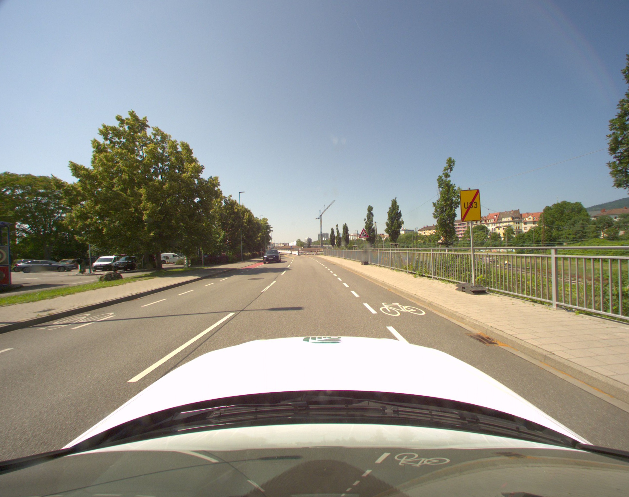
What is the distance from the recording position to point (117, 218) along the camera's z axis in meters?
14.5

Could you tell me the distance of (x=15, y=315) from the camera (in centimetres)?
598

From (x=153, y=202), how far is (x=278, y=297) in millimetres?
12276

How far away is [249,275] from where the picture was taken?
1484 centimetres

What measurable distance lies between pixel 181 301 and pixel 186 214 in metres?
10.4

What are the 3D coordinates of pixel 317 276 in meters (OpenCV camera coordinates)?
(-0.09, 1.63, 13.05)

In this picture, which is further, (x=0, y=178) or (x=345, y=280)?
(x=0, y=178)

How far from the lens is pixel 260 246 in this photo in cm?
5660

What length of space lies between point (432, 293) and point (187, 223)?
15.9m

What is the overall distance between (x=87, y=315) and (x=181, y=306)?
2.24 metres

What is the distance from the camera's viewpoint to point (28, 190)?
3613 centimetres

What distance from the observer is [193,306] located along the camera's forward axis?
6.74 m

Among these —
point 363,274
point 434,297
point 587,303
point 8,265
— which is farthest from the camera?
point 8,265

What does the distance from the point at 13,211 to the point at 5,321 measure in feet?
168

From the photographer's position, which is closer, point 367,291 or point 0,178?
point 367,291

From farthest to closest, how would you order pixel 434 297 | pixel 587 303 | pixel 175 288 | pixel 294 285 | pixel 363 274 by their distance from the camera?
pixel 363 274, pixel 175 288, pixel 294 285, pixel 434 297, pixel 587 303

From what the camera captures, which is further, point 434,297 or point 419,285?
point 419,285

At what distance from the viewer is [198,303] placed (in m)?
7.02

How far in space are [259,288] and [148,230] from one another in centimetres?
1053

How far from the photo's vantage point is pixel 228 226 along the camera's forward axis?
3338 cm

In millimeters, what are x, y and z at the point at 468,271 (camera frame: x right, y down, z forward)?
(5254, 838, 8261)

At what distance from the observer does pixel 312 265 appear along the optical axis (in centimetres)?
2253

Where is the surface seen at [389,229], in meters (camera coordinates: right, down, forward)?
(5.52, -1.32, 18.33)
